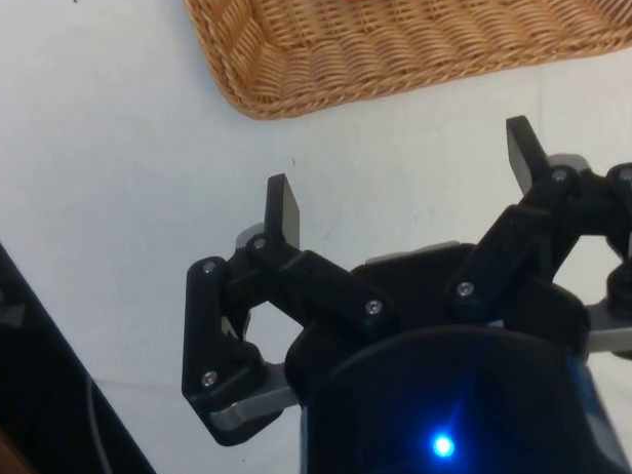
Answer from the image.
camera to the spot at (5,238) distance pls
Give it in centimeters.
60.2 centimeters
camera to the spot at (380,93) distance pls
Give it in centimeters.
43.2 centimeters
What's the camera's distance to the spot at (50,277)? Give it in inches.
24.8 inches
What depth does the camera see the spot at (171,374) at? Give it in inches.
28.3 inches
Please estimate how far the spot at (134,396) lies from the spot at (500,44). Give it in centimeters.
56.3 centimeters
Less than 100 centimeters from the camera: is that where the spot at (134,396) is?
yep
